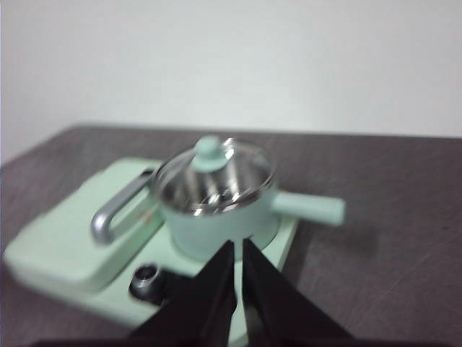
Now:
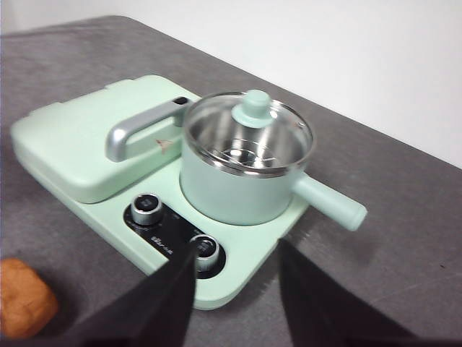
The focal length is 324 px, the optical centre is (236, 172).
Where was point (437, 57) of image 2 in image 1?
[359, 52]
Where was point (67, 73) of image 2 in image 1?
[44, 189]
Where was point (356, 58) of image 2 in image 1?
[293, 80]
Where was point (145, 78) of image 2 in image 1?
[112, 166]
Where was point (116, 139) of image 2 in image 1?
[99, 227]
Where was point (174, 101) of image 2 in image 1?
[142, 174]
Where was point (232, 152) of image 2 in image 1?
[211, 198]
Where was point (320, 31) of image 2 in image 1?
[253, 70]
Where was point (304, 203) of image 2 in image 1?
[292, 218]
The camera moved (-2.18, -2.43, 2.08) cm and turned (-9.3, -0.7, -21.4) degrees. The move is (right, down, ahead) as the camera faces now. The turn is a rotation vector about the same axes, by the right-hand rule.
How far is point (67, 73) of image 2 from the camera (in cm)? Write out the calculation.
Match in image 1: (44, 189)
Lens distortion: small
Without the rotation = (44, 189) rotated by (9.3, 0.7, 21.4) degrees = (62, 66)
Parallax in y = 66 − 73 = -7 px, too small to triangulate
Depth ≈ 69.1 cm
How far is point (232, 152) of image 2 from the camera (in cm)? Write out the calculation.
Match in image 1: (211, 198)
Lens distortion: small
Without the rotation = (211, 198) rotated by (9.3, 0.7, 21.4) degrees = (217, 136)
Parallax in y = 136 − 152 = -16 px
Pixels from centre = 136 − 172 = -36 px
Depth = (focal length × move down − pixels from centre × move ahead) ÷ parallax = (324 × (-2.43) − (-36) × 2.08) ÷ (-16) = (-787.32 − (-74.88)) ÷ (-16) = -712.44 ÷ (-16) = 44.5 cm
